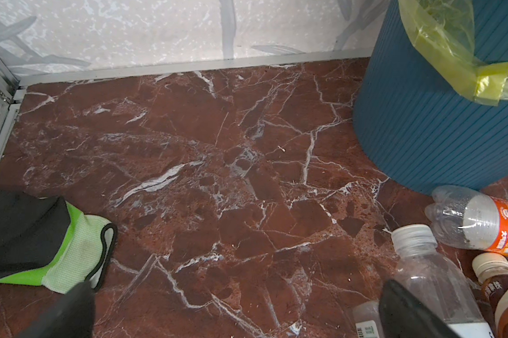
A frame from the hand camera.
From the camera's view, which way should the gripper move to reach the black-and-green glove: right or left?
Answer:
left
Cropping away the half of the image with the black-and-green glove, which half would be kept, right or left?
Answer:
right
